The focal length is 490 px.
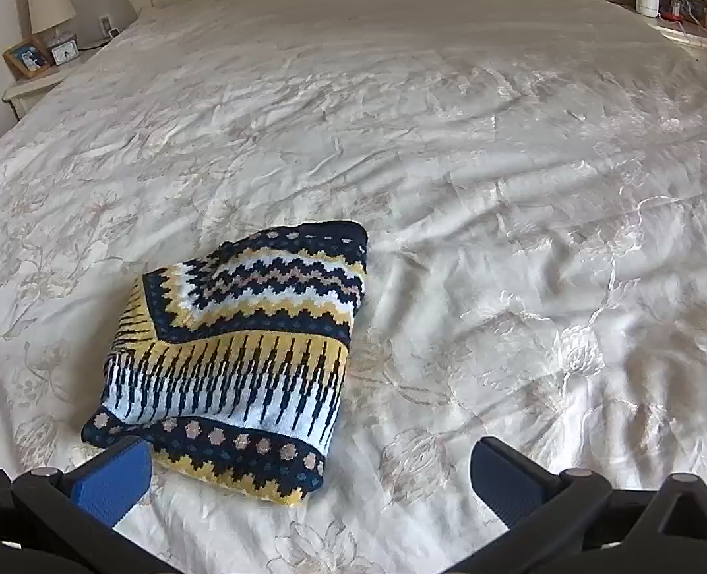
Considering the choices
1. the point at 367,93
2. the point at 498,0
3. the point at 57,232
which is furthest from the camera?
the point at 498,0

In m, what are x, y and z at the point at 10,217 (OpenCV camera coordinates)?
(-0.538, -0.124, 0.636)

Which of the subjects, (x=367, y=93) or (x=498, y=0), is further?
(x=498, y=0)

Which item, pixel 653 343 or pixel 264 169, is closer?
pixel 653 343

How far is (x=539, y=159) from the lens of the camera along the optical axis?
0.593 metres

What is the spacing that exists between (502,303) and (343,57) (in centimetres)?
74.5

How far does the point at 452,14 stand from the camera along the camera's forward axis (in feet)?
3.657

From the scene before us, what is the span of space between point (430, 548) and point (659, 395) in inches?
8.72

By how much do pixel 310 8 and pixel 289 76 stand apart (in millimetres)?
507

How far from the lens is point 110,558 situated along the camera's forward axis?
0.183 feet

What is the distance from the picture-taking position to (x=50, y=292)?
50.0cm

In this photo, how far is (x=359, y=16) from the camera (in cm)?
115.8

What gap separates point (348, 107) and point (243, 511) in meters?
0.627

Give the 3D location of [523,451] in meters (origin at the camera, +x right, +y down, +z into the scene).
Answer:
(0.127, 0.118, 0.332)

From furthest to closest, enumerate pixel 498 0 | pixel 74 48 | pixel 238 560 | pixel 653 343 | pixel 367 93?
pixel 74 48
pixel 498 0
pixel 367 93
pixel 653 343
pixel 238 560

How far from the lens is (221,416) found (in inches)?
12.84

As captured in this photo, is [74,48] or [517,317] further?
[74,48]

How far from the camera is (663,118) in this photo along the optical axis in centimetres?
67.0

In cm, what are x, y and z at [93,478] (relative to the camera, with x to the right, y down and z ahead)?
(-5.8, 4.2, 9.2)

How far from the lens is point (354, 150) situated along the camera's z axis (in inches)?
25.62

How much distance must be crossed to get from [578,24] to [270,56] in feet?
2.553

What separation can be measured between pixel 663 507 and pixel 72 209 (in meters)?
0.735

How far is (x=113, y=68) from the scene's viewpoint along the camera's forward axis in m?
1.130
